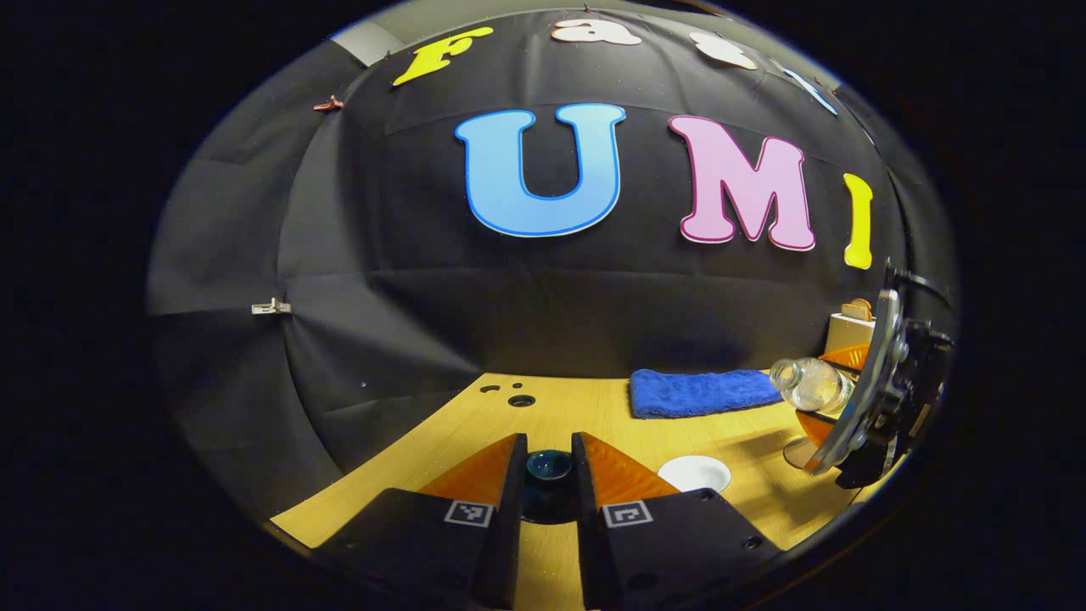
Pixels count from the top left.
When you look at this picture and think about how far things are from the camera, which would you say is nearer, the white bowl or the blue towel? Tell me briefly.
the white bowl
